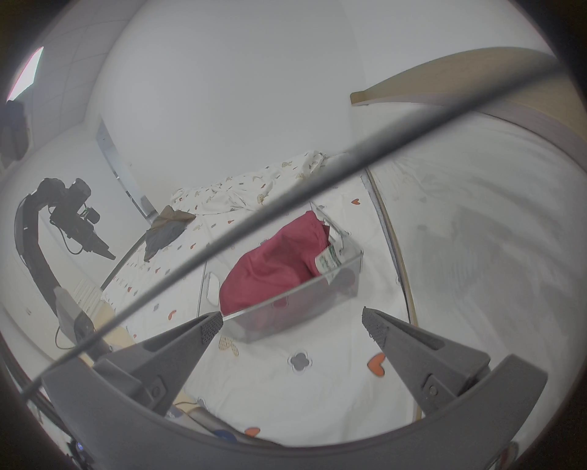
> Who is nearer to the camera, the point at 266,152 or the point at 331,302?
the point at 331,302
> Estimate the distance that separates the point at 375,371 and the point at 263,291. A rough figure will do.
~26 cm
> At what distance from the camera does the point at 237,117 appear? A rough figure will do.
~104 cm
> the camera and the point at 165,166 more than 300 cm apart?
no
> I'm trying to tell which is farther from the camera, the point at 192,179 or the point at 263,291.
the point at 192,179
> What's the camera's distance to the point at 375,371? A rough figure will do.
~20 cm
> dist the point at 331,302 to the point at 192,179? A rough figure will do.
~189 cm
